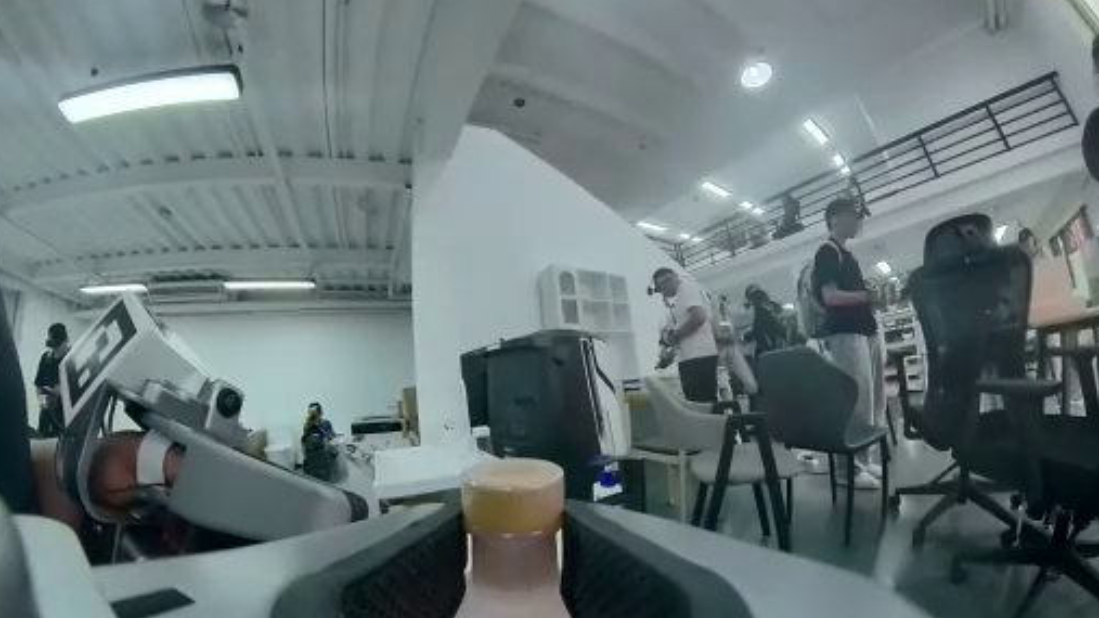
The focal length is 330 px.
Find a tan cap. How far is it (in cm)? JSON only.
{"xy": [516, 495], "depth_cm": 9.4}
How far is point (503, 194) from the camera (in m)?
3.21
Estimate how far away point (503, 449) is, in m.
1.76
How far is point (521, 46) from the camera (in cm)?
379.8
